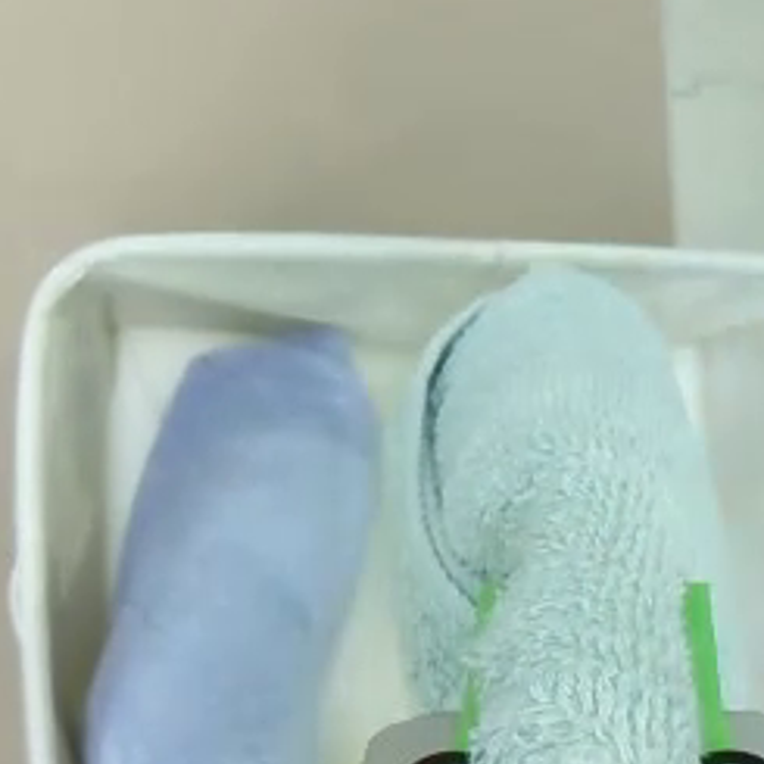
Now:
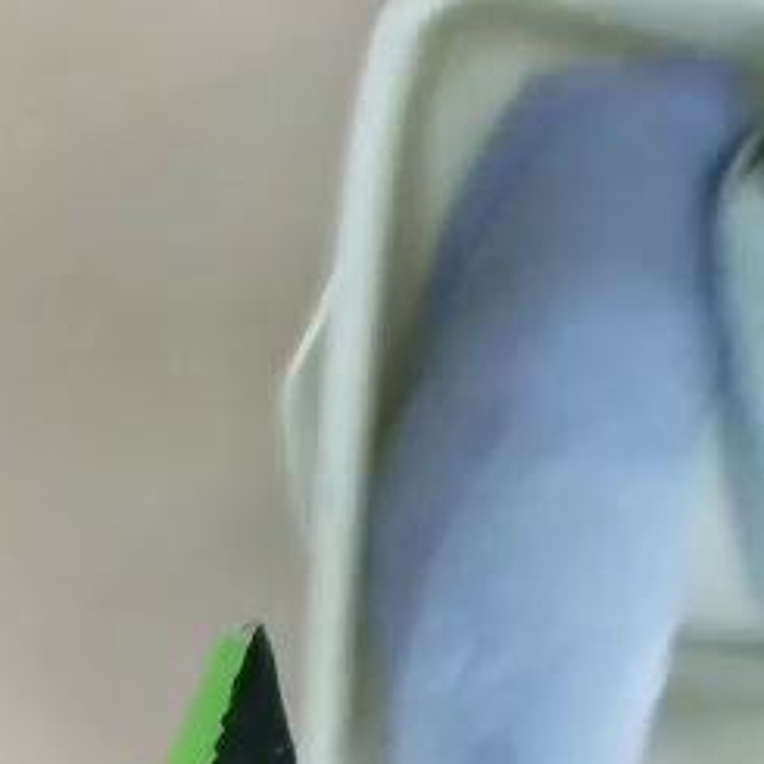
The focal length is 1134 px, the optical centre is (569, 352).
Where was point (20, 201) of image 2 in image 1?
out of view
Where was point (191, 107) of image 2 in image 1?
out of view
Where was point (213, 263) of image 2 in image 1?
out of view
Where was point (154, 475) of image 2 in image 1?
out of view
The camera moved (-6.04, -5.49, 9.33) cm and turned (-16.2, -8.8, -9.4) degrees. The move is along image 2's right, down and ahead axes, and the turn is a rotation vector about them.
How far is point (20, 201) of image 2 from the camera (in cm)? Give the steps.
Same point in image 1: out of view, so can't triangulate
Depth by eye: about 31.9 cm
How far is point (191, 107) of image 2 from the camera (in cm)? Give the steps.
Same point in image 1: out of view, so can't triangulate
Depth by eye: about 32.1 cm
